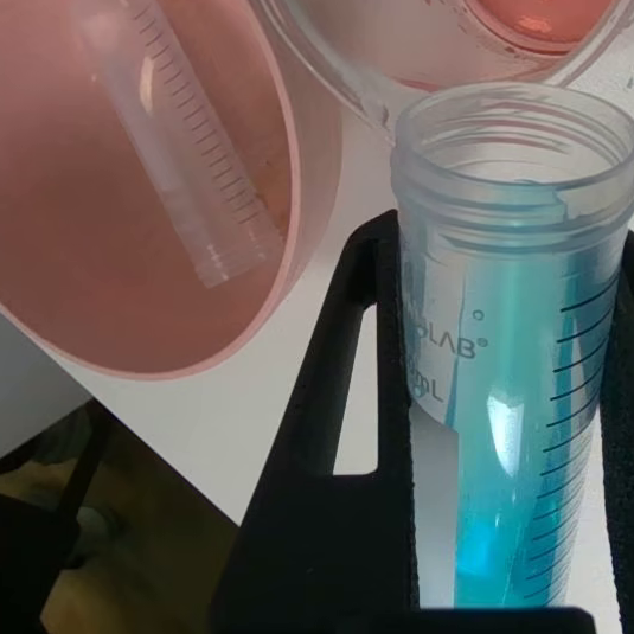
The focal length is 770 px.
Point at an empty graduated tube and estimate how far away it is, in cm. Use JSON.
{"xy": [178, 146], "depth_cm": 25.3}
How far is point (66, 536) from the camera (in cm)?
109.3
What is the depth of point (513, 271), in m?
0.099
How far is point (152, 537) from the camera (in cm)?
153.7
